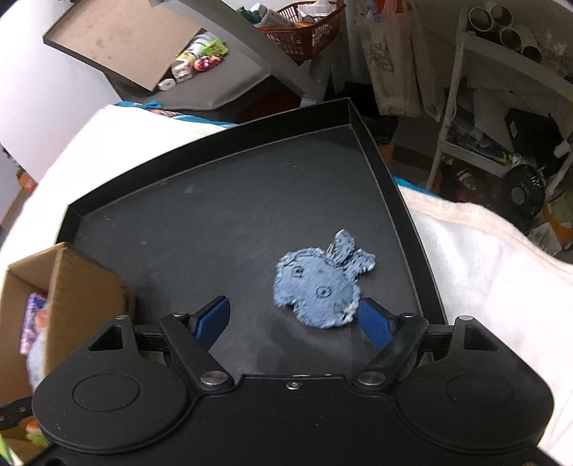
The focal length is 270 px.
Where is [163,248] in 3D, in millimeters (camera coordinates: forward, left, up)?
(239, 127, -12)

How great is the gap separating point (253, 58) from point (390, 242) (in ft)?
1.30

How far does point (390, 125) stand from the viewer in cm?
54.1

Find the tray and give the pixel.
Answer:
[215, 214]

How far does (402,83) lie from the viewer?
414mm

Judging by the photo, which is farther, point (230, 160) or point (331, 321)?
point (230, 160)

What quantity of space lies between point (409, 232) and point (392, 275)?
3.3cm

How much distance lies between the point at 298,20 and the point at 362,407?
67.8cm

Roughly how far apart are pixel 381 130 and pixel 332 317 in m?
0.51

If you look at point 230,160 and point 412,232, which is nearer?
point 412,232

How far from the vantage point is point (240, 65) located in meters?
0.50

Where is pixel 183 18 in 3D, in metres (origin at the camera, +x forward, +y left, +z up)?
(0.553, 0.333, 0.658)

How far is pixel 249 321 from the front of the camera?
0.19 metres

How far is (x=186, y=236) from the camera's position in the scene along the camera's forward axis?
240 mm

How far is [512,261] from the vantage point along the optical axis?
153 millimetres

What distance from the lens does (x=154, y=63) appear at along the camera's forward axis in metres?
0.53

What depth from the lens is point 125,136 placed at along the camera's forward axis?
389 mm

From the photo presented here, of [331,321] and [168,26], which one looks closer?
[331,321]
